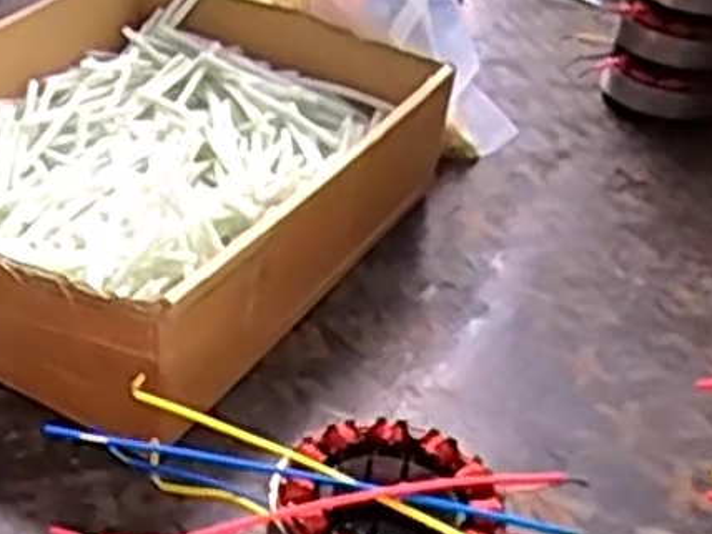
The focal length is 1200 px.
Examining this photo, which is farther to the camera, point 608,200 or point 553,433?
point 608,200

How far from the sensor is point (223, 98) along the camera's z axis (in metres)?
0.733

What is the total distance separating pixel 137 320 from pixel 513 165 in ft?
1.243

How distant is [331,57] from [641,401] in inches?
11.09

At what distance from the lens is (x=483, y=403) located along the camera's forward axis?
0.614m

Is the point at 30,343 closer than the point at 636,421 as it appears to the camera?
Yes

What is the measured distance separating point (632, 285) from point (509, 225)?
0.082 metres

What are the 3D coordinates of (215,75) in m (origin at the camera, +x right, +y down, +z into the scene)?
(-0.088, -0.119, 0.750)

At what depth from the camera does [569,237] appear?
29.65 inches

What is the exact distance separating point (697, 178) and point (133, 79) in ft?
1.219

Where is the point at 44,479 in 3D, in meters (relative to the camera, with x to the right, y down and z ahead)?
(-0.140, 0.096, 0.528)

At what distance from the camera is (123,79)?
0.740 meters

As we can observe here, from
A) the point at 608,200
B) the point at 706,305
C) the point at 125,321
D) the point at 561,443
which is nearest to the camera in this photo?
the point at 125,321

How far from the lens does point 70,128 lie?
0.698m

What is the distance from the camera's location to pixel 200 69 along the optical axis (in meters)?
0.754

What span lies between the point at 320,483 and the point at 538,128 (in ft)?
1.500

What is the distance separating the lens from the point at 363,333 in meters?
0.652

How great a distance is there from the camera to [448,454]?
18.91 inches

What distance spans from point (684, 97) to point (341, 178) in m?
0.340

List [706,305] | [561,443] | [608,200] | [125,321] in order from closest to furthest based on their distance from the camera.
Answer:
[125,321] → [561,443] → [706,305] → [608,200]

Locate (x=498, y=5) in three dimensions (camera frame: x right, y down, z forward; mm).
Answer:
(114, -213, 1020)

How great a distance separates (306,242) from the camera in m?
0.604

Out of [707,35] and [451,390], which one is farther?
[707,35]
